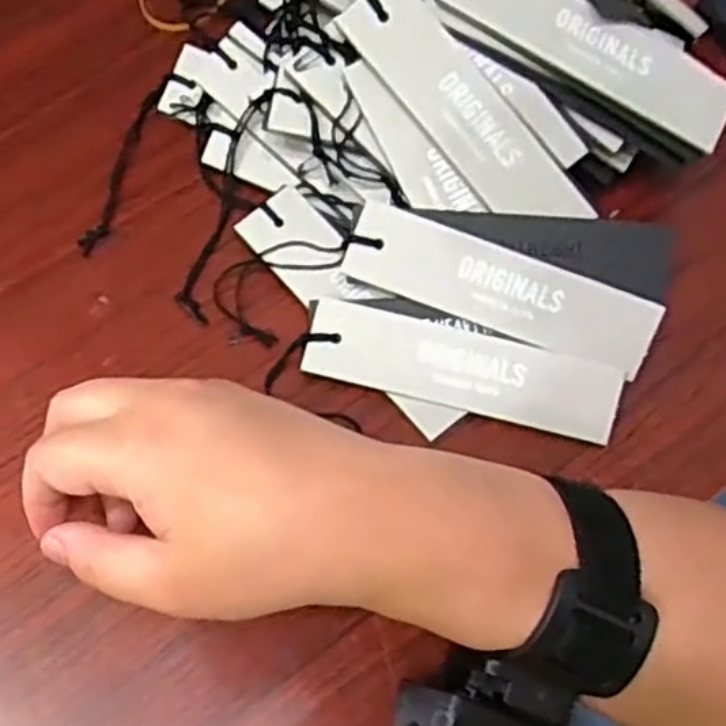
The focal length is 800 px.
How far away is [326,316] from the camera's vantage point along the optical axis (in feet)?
1.089

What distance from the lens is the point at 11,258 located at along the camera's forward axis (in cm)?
35.7

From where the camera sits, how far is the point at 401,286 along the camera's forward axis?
33.5cm

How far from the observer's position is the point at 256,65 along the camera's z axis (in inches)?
14.22

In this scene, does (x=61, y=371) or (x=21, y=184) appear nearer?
(x=61, y=371)

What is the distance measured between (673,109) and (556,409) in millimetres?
130

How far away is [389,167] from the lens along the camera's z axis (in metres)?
0.340

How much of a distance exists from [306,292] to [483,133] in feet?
0.309

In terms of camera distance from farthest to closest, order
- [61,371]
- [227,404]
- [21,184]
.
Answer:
1. [21,184]
2. [61,371]
3. [227,404]

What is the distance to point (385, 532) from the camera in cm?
23.0

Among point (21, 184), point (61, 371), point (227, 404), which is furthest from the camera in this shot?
point (21, 184)

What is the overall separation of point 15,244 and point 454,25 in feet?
0.687

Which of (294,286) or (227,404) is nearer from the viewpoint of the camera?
(227,404)

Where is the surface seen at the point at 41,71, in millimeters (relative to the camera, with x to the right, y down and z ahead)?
(-159, -142, 403)

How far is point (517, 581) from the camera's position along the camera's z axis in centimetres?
23.5

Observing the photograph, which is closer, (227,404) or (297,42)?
(227,404)

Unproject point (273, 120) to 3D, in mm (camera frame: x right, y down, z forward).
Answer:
(-38, -99, 343)

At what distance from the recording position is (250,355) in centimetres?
34.1

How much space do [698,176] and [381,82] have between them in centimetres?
15.4

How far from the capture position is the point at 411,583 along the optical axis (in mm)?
231

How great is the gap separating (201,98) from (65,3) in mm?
108

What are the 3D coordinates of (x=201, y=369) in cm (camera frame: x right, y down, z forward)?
(-6.9, 0.3, 34.0)
